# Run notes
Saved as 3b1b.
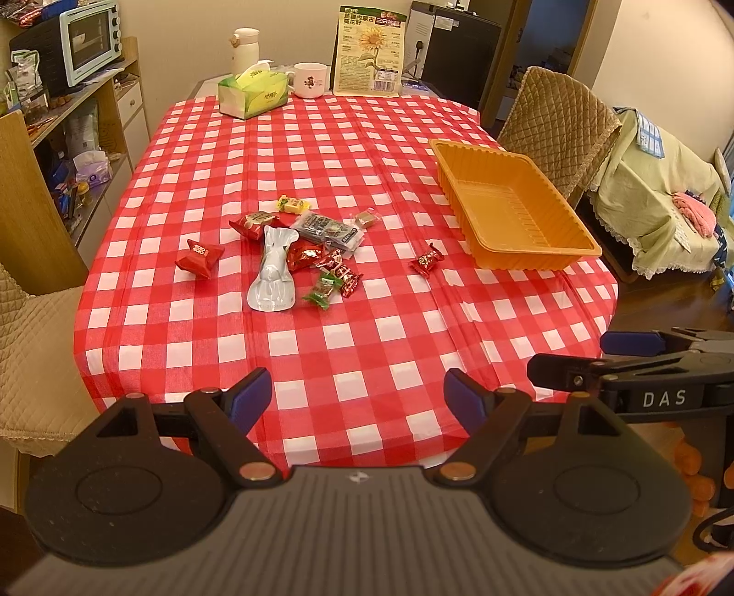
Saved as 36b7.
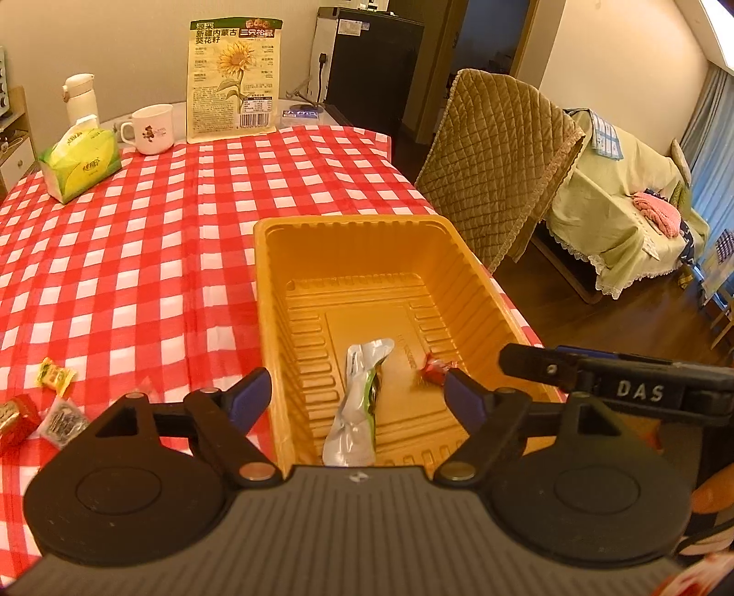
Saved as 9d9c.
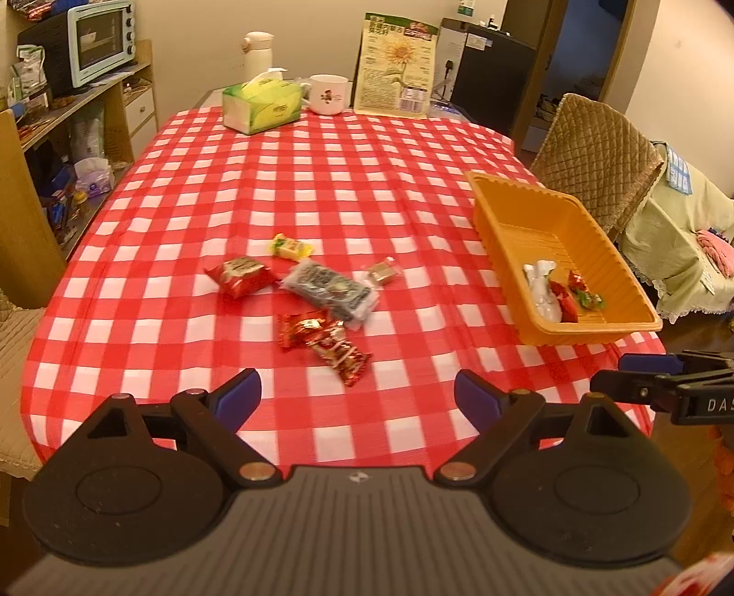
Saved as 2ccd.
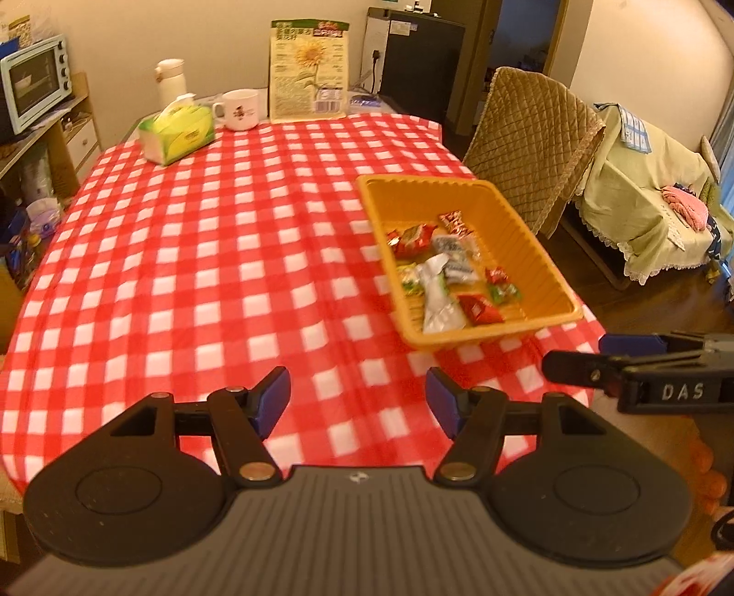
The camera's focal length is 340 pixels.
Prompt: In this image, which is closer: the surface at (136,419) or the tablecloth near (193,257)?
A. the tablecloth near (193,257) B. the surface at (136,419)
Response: B

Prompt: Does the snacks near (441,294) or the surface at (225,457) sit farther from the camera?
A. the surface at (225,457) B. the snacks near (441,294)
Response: B

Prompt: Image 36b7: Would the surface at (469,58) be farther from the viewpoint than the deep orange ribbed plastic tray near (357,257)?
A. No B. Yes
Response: B

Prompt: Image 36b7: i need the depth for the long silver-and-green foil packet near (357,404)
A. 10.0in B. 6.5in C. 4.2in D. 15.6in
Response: A

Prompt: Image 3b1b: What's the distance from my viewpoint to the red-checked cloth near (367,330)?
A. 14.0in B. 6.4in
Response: A

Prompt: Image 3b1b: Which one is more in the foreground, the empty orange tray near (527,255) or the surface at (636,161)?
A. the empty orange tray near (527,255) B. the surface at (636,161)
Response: A

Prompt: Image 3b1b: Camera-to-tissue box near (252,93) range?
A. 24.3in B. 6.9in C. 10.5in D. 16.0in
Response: A

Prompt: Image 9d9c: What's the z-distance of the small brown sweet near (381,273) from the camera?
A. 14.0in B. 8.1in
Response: A

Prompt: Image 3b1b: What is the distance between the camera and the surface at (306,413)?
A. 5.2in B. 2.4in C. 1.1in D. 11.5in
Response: D

